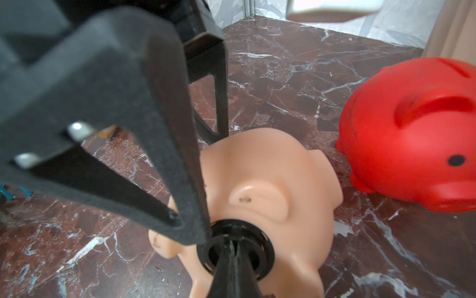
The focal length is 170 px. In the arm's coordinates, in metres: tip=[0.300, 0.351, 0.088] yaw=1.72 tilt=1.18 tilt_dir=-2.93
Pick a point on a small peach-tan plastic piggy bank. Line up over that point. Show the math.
Small peach-tan plastic piggy bank: at (273, 186)
Going straight down, the gripper lands at: (233, 245)
Offset right in the image ≈ 0.024 m
Offset up in the image ≈ 0.016 m
Image right, in the arm's axes = (cos(yaw), sin(yaw)) = (cos(1.72), sin(1.72)) = (-0.149, 0.989)
Image up, in the arm's axes = (-sin(yaw), cos(yaw)) = (-0.989, -0.149)
Move = offset right × image right + offset up × image up = 0.024 × (-0.149, 0.989) + 0.016 × (-0.989, -0.149) = (-0.019, 0.021) m
Target = tip + move = (0.300, 0.351) + (-0.019, 0.021) = (0.281, 0.372) m
Length of the move = √((-0.019)² + 0.021²) = 0.028 m
Lined up before moving (within 0.02 m)? 0.028 ≥ 0.02, so no
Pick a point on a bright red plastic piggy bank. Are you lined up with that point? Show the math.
Bright red plastic piggy bank: at (407, 140)
Going straight down, the gripper lands at: (233, 245)
Offset right in the image ≈ 0.120 m
Offset up in the image ≈ 0.056 m
Image right, in the arm's axes = (cos(yaw), sin(yaw)) = (cos(1.72), sin(1.72)) = (-0.149, 0.989)
Image up, in the arm's axes = (-sin(yaw), cos(yaw)) = (-0.989, -0.149)
Move = offset right × image right + offset up × image up = 0.120 × (-0.149, 0.989) + 0.056 × (-0.989, -0.149) = (-0.073, 0.110) m
Target = tip + move = (0.300, 0.351) + (-0.073, 0.110) = (0.227, 0.461) m
Length of the move = √((-0.073)² + 0.110²) = 0.132 m
Lined up (within 0.02 m)? 0.132 ≥ 0.02, so no
